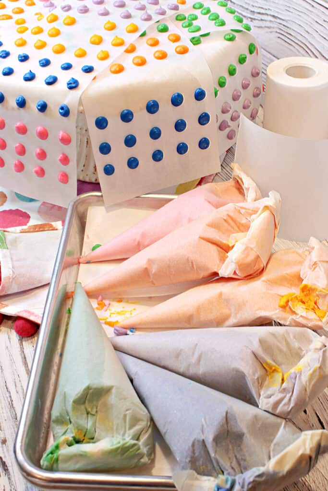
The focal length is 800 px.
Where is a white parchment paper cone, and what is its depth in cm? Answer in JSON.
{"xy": [207, 422], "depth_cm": 61.8}
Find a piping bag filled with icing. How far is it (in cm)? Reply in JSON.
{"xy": [202, 250], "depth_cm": 75.6}
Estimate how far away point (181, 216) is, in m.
0.83
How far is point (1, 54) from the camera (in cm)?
90.1
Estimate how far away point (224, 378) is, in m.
0.65
